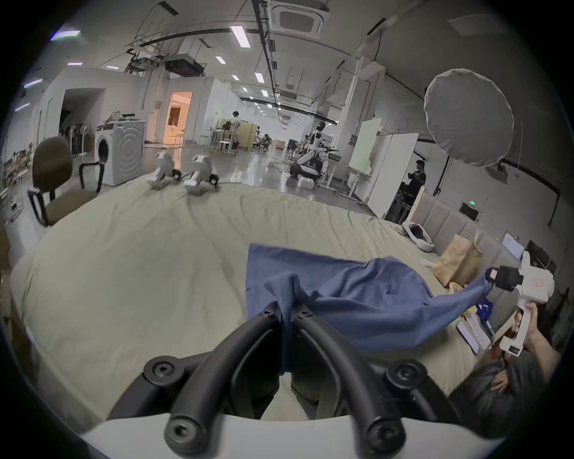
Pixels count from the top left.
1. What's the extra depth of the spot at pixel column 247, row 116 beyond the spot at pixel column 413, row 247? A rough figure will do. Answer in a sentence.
The spot at pixel column 247, row 116 is farther from the camera than the spot at pixel column 413, row 247 by 5.2 m.
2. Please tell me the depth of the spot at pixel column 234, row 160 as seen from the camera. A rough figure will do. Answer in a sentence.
The spot at pixel column 234, row 160 sits 4.4 m from the camera.
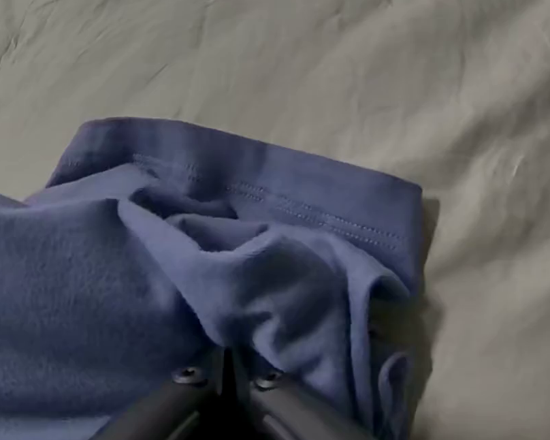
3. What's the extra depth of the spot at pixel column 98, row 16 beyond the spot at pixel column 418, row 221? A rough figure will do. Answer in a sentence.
The spot at pixel column 98, row 16 is farther from the camera than the spot at pixel column 418, row 221 by 0.1 m.
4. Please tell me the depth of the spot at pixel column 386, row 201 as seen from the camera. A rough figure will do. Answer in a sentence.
The spot at pixel column 386, row 201 sits 0.1 m from the camera.
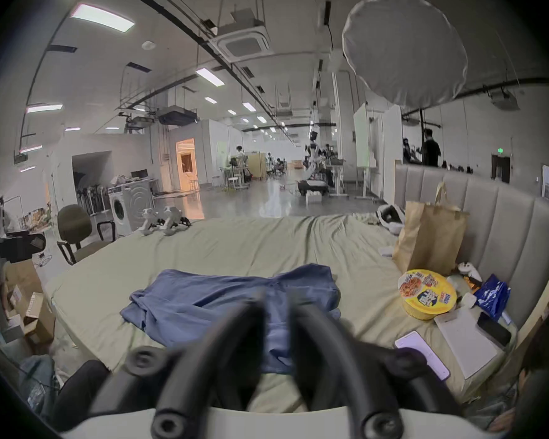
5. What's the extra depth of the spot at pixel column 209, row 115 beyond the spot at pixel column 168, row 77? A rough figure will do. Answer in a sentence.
The spot at pixel column 209, row 115 is farther from the camera than the spot at pixel column 168, row 77 by 2.2 m.
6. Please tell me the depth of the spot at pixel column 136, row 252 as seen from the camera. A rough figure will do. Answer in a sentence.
The spot at pixel column 136, row 252 sits 0.8 m from the camera.
